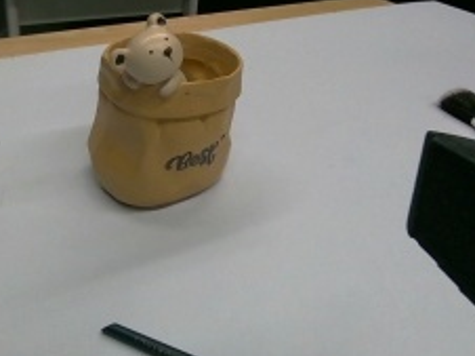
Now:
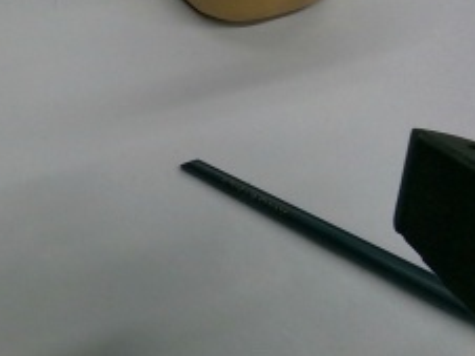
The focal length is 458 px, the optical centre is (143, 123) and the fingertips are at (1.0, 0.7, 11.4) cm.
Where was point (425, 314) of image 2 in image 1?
out of view
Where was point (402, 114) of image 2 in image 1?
[282, 270]
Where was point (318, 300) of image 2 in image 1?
out of view
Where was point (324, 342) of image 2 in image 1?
out of view
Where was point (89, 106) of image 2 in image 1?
[25, 284]
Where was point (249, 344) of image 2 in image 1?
out of view
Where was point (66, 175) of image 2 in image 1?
[2, 346]
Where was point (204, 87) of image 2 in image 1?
[122, 261]
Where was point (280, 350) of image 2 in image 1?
out of view
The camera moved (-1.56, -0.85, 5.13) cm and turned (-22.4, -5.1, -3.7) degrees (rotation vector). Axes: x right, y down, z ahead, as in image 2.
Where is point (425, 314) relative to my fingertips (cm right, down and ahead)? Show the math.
Match in image 1: out of view, so can't triangulate
Depth ≈ 13.6 cm
Right of the camera ≈ 8.5 cm
Down from the camera ≈ 5.8 cm
Offset = (right, down, depth) - fingertips = (8.5, 5.8, 13.6) - (1.0, 0.7, 11.4) = (7.5, 5.1, 2.2) cm
Between the fingers? no
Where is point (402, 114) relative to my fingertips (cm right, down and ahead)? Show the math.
Match in image 1: (282, 270)
Lens distortion: small
With the camera's turn undone = (282, 270) rotated by (22.4, 5.1, 3.7) degrees = (316, 97)
Shift in x = 316 - 402 = -86 px
Pixels from centre = 316 - 143 = 173 px
Depth = (focal length × move right - pixels from centre × move ahead) / shift = (458 × (-1.56) - 173 × 5.13) / (-86) = (-714.48 - 887.49) / (-86) = -1601.97 / (-86) = 18.6 cm
Right of the camera = (x - centre x) × depth / focal length = (402 - 143) × 18.6 / 458 = 10.5 cm
Down from the camera = (y - centre y) × depth / focal length = (114 - 123) × 18.6 / 458 = -0.4 cm
Offset = (right, down, depth) - fingertips = (10.5, -0.4, 18.6) - (1.0, 0.7, 11.4) = (9.5, -1.1, 7.2) cm
Between the fingers? no
